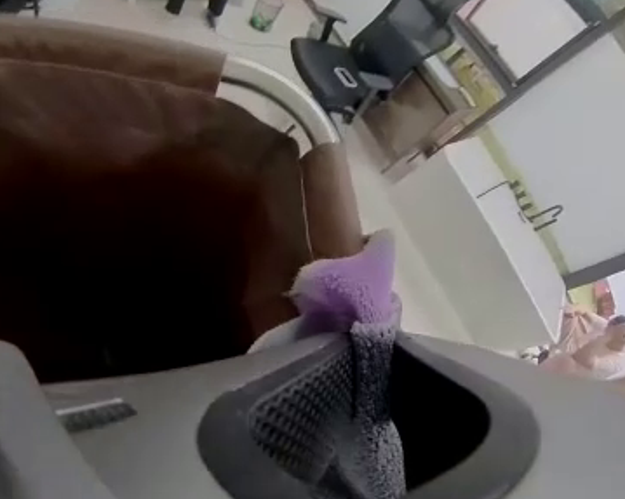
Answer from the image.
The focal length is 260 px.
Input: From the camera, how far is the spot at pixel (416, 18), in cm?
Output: 103.4 centimetres
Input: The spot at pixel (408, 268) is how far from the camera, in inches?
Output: 68.2 inches
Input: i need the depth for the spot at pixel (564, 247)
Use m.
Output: 1.674 metres
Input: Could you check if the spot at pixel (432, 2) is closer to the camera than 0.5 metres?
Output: no
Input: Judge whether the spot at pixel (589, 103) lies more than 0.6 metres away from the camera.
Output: yes
